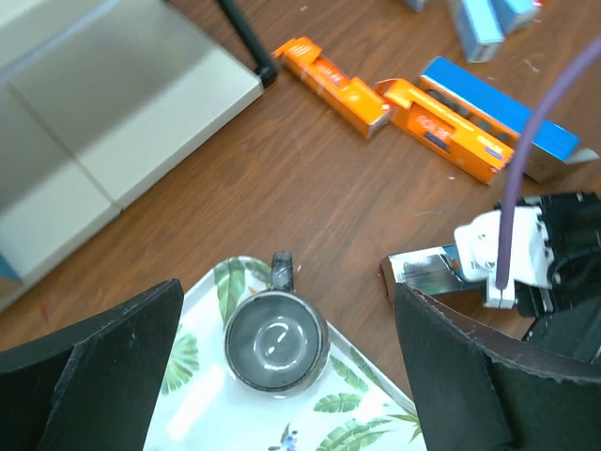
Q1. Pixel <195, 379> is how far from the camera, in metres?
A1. 0.369 m

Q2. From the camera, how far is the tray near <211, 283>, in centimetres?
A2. 39.6 cm

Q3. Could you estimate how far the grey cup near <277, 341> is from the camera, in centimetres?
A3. 37.3 cm

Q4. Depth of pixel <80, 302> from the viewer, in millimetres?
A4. 401 mm

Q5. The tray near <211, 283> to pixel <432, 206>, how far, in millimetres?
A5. 267 mm

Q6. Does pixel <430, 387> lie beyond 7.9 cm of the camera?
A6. yes

